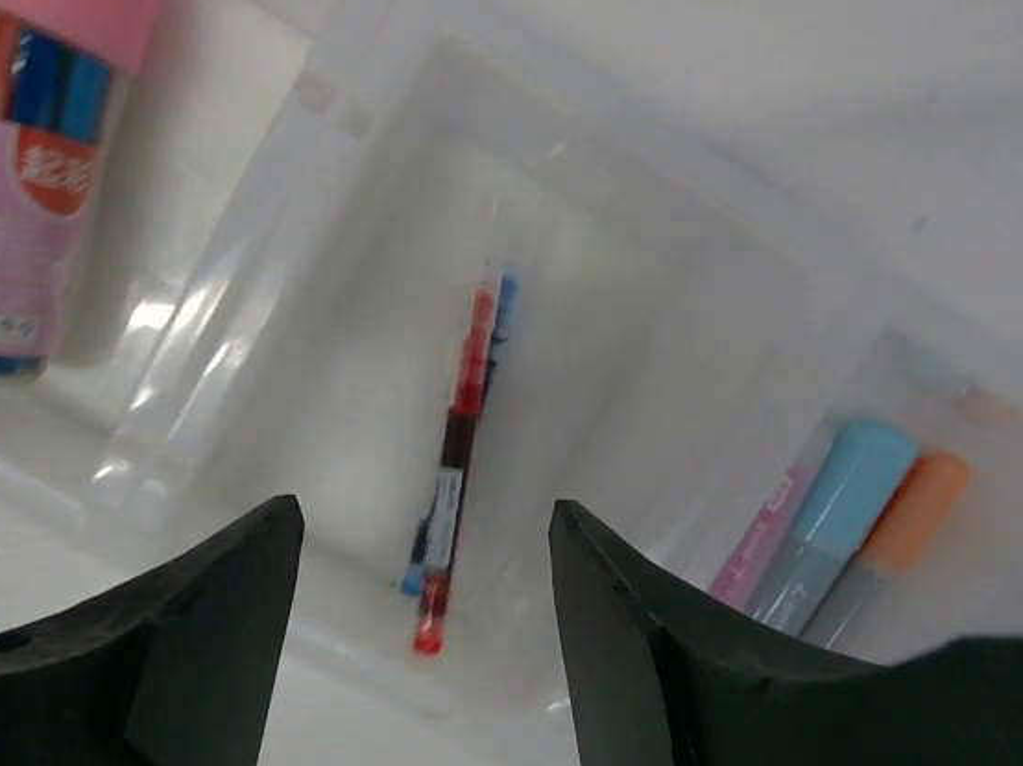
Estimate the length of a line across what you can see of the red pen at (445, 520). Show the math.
Physical span: about 12.1 cm
Opposite edges: (423, 654), (484, 288)
Apparent span = sqrt((484 - 423)^2 + (654 - 288)^2) = 371 px
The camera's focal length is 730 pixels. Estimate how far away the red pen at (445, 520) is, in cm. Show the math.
Distance = focal length * physical span / apparent span = 730 * 12.1 / 371 = 23.8 cm
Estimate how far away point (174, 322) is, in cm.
16.5
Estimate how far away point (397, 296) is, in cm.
23.9
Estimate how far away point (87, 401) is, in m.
0.241
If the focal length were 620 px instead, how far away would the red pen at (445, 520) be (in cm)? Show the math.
Distance = focal length * physical span / apparent span = 620 * 12.1 / 371 = 20.2 cm
